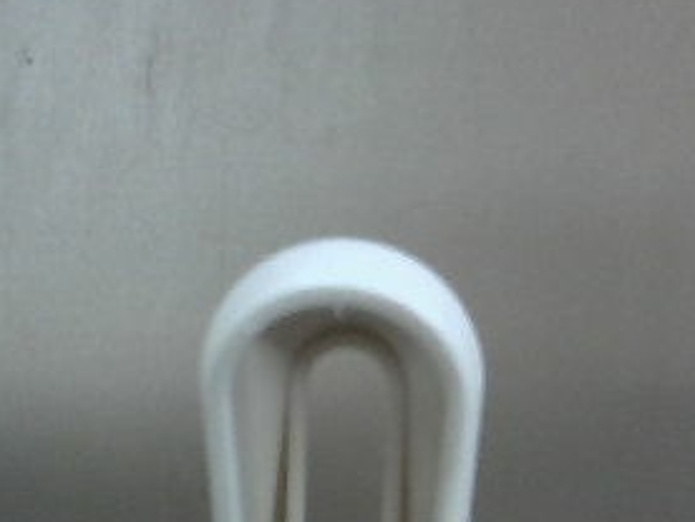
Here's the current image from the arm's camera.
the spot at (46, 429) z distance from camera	255 millimeters.
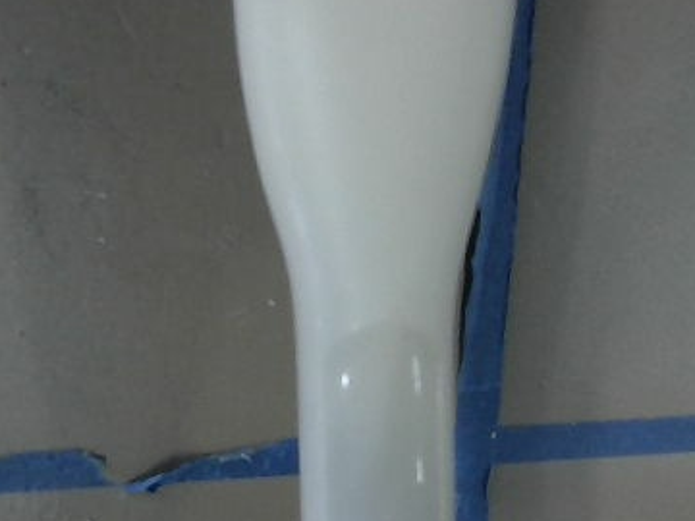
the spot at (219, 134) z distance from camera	172 millimeters.
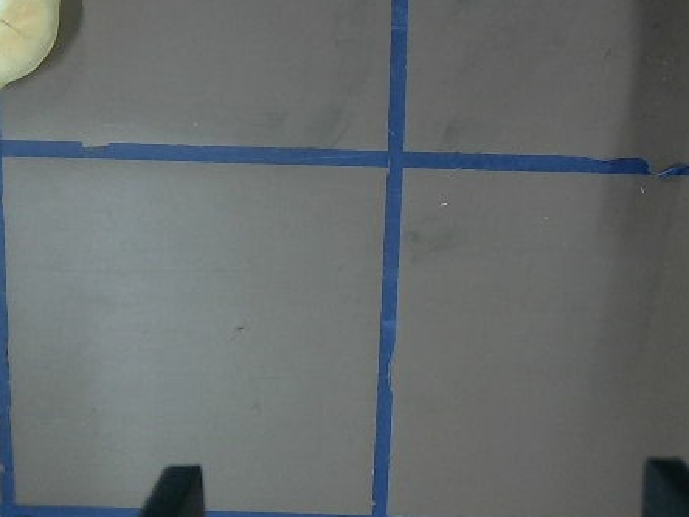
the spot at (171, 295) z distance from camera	458 millimeters.
